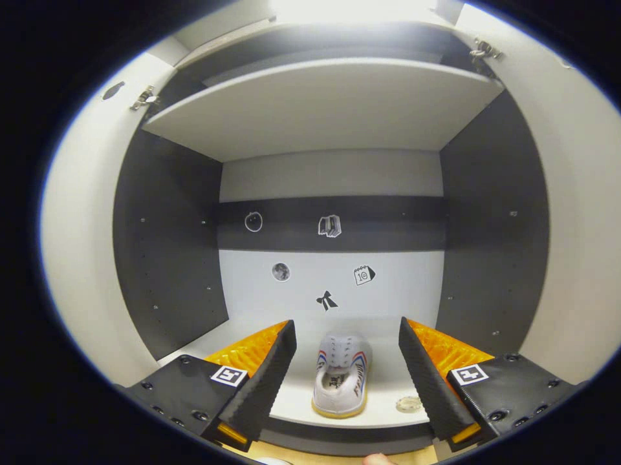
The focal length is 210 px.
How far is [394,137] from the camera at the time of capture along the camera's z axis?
0.981ft

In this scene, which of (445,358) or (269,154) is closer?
(445,358)

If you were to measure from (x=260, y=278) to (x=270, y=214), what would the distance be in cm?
14.8

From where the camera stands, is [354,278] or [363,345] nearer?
[363,345]

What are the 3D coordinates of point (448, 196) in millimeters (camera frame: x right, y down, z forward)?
(248, -78, 308)

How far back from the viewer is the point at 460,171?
0.820 ft

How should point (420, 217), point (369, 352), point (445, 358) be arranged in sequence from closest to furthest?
point (445, 358), point (369, 352), point (420, 217)

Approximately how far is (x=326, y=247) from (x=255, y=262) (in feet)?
0.505

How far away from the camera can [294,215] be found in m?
0.389

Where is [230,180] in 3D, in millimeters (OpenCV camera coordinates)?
(-182, -129, 421)

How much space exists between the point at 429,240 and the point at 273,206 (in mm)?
310

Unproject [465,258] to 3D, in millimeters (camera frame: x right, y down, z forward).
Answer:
(238, 45, 250)

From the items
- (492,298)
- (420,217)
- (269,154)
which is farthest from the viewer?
(269,154)

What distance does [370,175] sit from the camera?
1.167 ft

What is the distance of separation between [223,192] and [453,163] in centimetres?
46.5

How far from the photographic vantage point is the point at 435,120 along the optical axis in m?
0.216

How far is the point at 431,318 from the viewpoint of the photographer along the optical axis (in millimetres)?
339

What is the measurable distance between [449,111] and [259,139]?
30.9cm

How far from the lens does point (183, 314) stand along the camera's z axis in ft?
1.004

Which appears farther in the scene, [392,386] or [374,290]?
[374,290]

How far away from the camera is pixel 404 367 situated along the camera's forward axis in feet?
0.785

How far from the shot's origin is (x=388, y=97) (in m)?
0.186

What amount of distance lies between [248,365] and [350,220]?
321 mm
